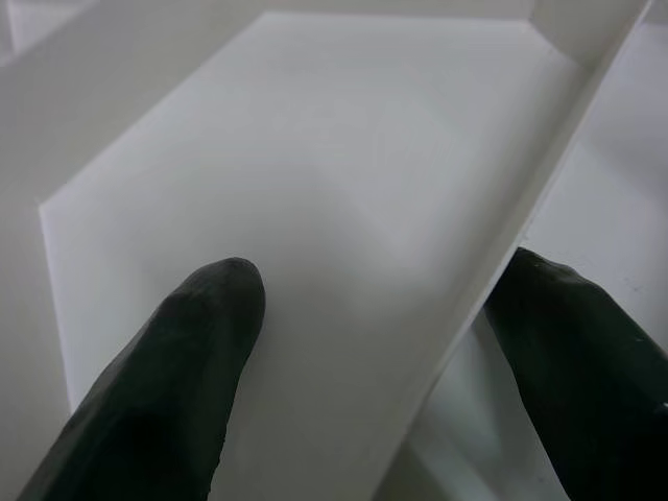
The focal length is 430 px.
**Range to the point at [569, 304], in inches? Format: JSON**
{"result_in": 2.7}

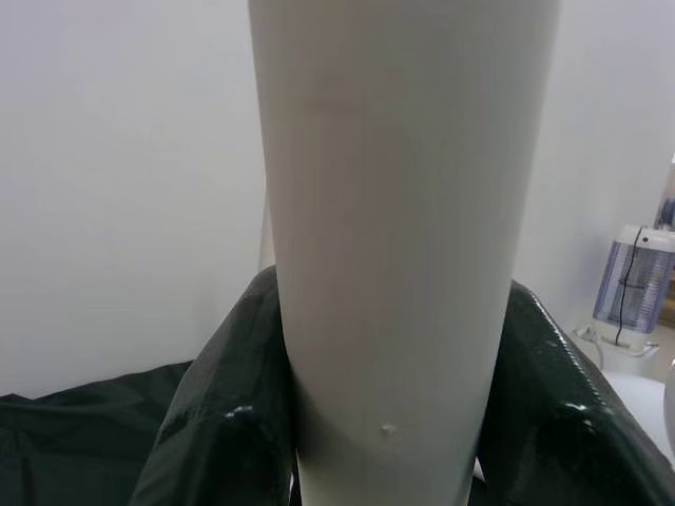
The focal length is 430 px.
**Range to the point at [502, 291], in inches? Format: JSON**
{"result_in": 2.3}

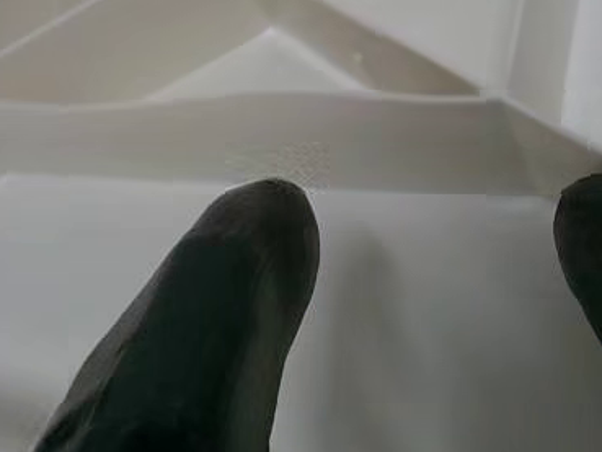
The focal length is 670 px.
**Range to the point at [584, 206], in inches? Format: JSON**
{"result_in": 3.4}

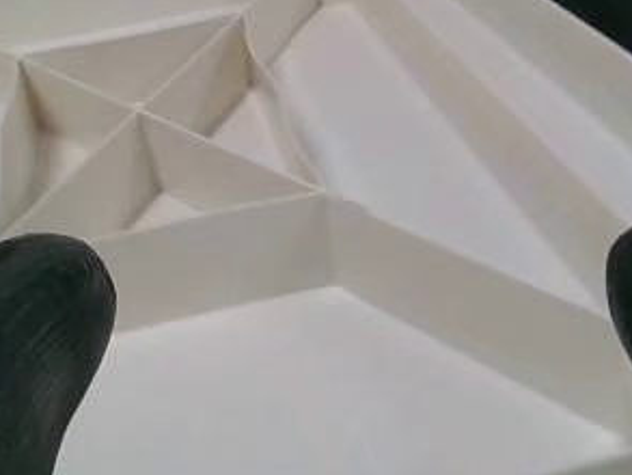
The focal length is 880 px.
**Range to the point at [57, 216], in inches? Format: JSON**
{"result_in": 9.7}

